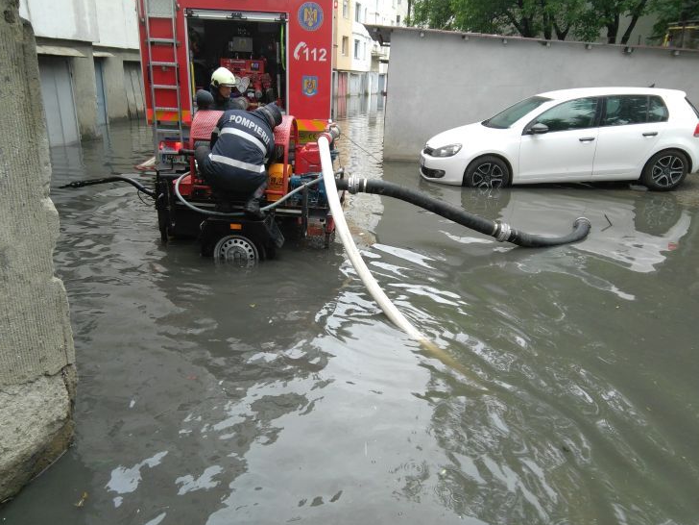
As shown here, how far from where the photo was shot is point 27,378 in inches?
97.3

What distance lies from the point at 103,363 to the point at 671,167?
31.9ft

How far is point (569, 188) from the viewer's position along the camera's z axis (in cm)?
996

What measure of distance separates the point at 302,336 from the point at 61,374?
1.83 m

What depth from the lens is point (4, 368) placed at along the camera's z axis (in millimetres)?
2359

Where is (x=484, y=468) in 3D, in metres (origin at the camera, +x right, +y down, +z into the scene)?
(0.69, 1.06, 2.84)

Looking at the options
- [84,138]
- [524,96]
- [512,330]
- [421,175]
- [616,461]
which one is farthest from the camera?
[84,138]

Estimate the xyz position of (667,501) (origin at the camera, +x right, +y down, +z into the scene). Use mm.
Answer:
(1550, 1163, 2705)

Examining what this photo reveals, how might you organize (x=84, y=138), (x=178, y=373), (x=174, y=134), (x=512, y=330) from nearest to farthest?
(x=178, y=373) < (x=512, y=330) < (x=174, y=134) < (x=84, y=138)

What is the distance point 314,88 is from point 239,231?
3574 millimetres

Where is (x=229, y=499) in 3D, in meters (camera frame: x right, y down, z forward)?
(-0.55, 1.10, 2.53)

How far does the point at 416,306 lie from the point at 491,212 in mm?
3781

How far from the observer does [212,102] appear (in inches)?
254

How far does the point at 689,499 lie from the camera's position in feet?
8.95

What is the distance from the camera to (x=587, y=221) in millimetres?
7249

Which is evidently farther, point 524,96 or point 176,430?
point 524,96

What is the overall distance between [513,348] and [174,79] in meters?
6.20

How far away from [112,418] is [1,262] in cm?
116

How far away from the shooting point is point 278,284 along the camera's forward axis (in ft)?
16.7

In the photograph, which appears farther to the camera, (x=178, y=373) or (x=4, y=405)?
(x=178, y=373)

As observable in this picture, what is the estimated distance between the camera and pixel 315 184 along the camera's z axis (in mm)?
5632

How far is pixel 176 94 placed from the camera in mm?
7940

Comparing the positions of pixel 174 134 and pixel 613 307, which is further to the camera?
pixel 174 134
